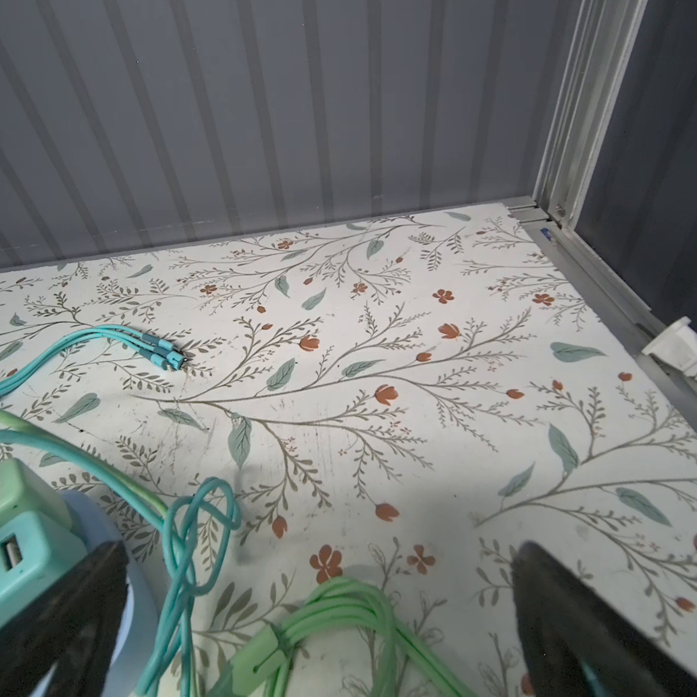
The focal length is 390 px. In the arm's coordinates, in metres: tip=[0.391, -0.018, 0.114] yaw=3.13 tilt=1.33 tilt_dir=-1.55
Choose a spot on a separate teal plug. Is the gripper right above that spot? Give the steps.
Separate teal plug: at (32, 550)
Going straight down, the gripper lands at: (340, 673)
Error right in the image ≈ -0.102 m
Error up in the image ≈ 0.021 m
Image right, in the arm's axes = (cos(yaw), sin(yaw)) = (cos(3.13), sin(3.13)) = (-1.000, 0.012)
Image up, in the arm's axes = (-sin(yaw), cos(yaw)) = (-0.012, -1.000)
Move = error right × image right + error up × image up = -0.102 × (-1.000, 0.012) + 0.021 × (-0.012, -1.000) = (0.102, -0.022) m
New position = tip + move = (0.391, -0.018) + (0.102, -0.022) = (0.493, -0.040) m
Length of the move = √(0.102² + (-0.022)²) = 0.104 m
Lined up (within 0.02 m)? 0.104 ≥ 0.02, so no
